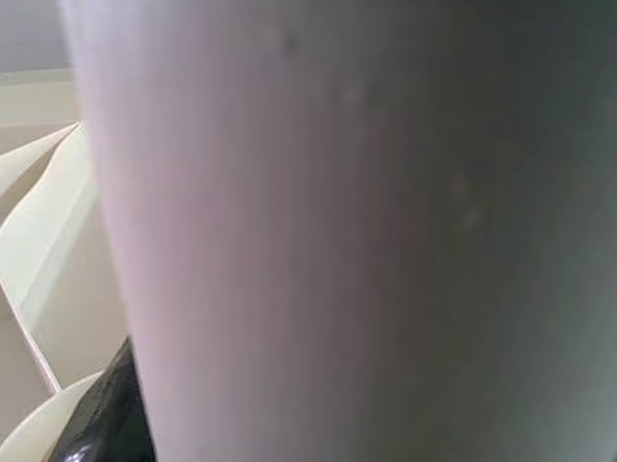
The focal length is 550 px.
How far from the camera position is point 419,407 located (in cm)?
5.5

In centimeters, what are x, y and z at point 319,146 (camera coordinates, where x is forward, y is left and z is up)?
(4.6, -0.1, 0.7)

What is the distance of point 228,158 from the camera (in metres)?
0.05

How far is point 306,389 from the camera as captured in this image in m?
0.06

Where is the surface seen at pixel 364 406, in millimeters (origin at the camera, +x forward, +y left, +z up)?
(55, -6, -18)

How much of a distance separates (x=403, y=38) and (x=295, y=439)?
40 millimetres

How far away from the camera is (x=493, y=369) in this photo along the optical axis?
5.3cm

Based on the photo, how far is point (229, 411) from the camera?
0.187ft

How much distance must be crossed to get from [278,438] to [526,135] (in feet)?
0.12

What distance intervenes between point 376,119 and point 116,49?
0.02m

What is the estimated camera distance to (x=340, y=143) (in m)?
0.04

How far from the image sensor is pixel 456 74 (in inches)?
1.71

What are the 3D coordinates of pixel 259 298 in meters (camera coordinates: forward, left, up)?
(0.051, 0.005, -0.006)

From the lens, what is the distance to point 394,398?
55mm

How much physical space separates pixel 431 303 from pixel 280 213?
0.052 ft

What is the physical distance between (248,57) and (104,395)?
43 millimetres

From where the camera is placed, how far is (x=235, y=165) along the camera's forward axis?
47 mm
